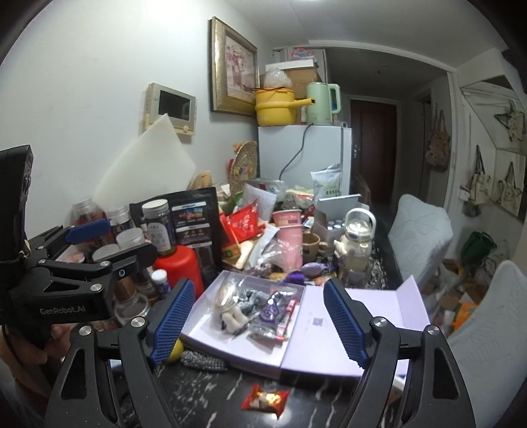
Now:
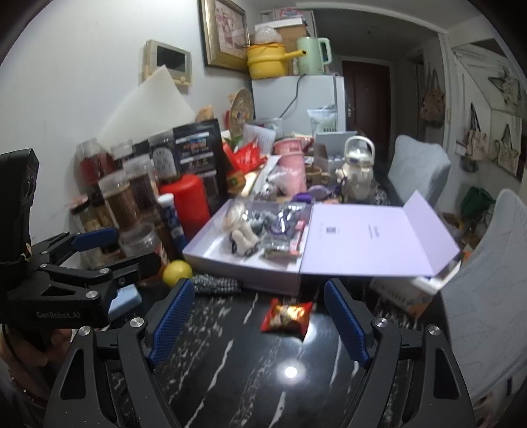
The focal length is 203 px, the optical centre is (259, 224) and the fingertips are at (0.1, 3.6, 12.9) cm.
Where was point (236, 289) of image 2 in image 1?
[223, 368]
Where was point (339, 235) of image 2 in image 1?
[325, 328]
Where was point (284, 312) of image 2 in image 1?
[262, 398]
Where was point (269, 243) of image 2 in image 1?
[257, 327]
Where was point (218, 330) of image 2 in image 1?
[203, 402]
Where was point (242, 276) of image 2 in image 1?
[228, 359]
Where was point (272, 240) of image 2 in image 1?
[260, 325]
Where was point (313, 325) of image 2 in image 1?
[289, 407]
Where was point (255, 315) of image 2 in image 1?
[238, 393]
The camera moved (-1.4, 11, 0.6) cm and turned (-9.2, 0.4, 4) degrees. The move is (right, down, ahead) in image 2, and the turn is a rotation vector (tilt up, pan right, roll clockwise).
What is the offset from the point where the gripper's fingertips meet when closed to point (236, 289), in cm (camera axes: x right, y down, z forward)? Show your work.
Same point in image 1: (223, 368)
Lens distortion: too large to triangulate
Depth ~ 33.9 cm
Right of the camera ~ -3.9 cm
Down from the camera ~ 11.3 cm
Offset = (right, down, depth) - fingertips = (-3.9, 11.3, 33.9) - (0.1, 3.6, 12.9) = (-4.0, 7.7, 21.0) cm
Is that point where the fingertips would close? no
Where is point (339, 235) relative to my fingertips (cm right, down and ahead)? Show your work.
Same point in image 1: (325, 328)
Lens distortion: too large to triangulate
Depth ~ 34.7 cm
Right of the camera ~ 14.4 cm
Down from the camera ~ 2.0 cm
Offset = (right, down, depth) - fingertips = (14.4, 2.0, 34.7) - (0.1, 3.6, 12.9) = (14.3, -1.6, 21.8) cm
Is that point where the fingertips would close? no
